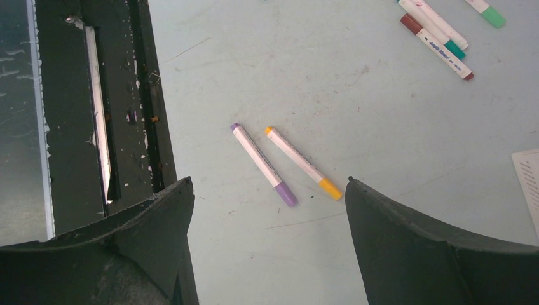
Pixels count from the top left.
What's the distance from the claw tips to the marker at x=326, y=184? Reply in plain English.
0.195 metres from the fingertips.
